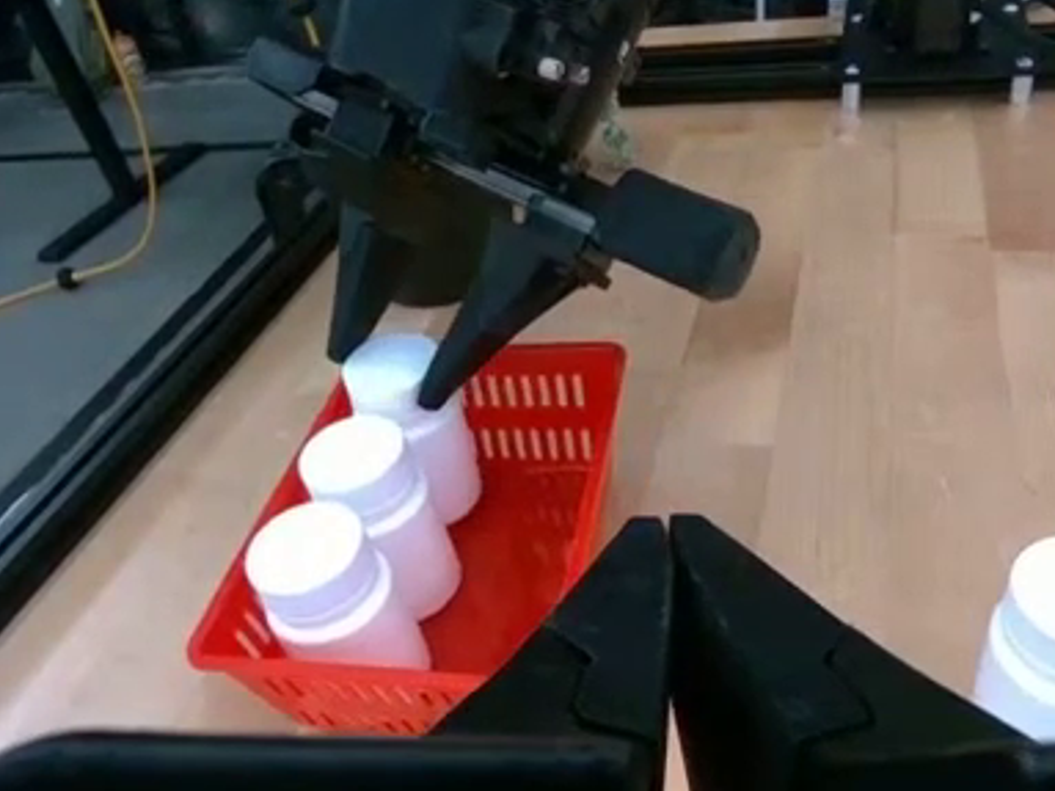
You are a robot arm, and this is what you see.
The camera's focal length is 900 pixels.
(1) Moving the basket at x=541, y=398 horizontally to reach the white cap at x=315, y=569: right or left?
Solution: left
(2) Compared with the basket at x=541, y=398, is the white cap at x=315, y=569 down or up in the picture?
Solution: down
(3) Would the robot find the white cap at x=315, y=569 narrow enough for its fingers, which open to 2 cm? Reply YES or NO.
Solution: NO
